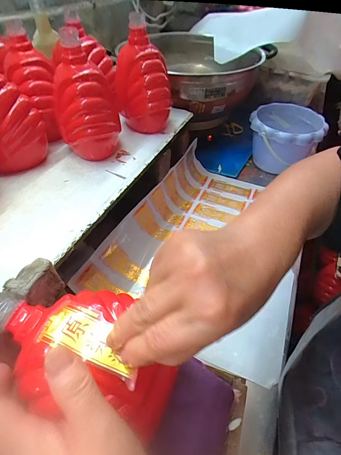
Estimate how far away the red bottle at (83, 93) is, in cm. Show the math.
Edge pixels: (61, 27), (100, 161)
Real size ≈ 20.5 cm
Size in the image = √((100 − 61)² + (161 − 27)²) = 140 px
Focal length ≈ 270 px
Depth = focal length × real size ÷ size in the image = 270 × 20.5 ÷ 140 = 39.5 cm
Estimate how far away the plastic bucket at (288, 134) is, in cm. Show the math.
Edge pixels: (250, 126), (328, 126)
Real size ≈ 18.5 cm
Size in the image = 328 − 250 = 78 px
Depth = focal length × real size ÷ size in the image = 270 × 18.5 ÷ 78 = 64.0 cm
